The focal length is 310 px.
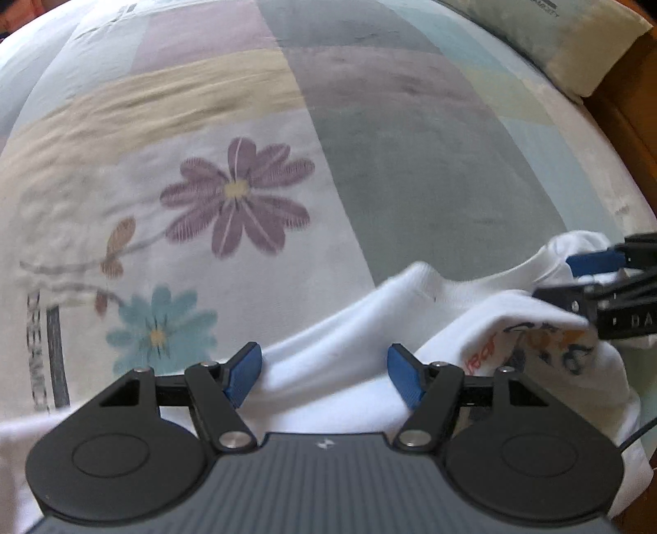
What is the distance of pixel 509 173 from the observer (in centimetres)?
29.0

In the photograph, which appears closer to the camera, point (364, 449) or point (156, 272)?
point (364, 449)

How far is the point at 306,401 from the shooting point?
15.1 centimetres

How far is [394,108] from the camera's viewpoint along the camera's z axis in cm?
29.2

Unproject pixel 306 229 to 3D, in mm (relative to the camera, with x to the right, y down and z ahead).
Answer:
(-14, -35, 216)

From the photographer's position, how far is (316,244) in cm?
21.3

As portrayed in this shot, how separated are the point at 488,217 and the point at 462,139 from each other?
4.16 inches

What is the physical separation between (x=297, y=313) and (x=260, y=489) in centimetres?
14.6

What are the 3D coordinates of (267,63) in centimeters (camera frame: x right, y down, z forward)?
(-6.9, -25.5, 29.6)

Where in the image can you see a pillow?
[575, 37]

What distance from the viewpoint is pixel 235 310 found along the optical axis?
0.610ft

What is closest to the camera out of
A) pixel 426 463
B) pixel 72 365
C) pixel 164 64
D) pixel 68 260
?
pixel 426 463

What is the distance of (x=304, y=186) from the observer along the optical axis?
9.10 inches

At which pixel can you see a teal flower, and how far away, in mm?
(158, 333), 171 mm

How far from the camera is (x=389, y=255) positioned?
21.9 centimetres

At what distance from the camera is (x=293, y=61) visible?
304 mm

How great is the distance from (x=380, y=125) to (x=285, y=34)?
0.236m

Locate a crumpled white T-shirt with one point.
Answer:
(352, 353)

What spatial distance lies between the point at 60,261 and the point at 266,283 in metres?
0.169

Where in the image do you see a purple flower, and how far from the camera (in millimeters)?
(236, 197), 218 millimeters

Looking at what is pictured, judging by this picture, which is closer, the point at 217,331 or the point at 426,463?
the point at 426,463
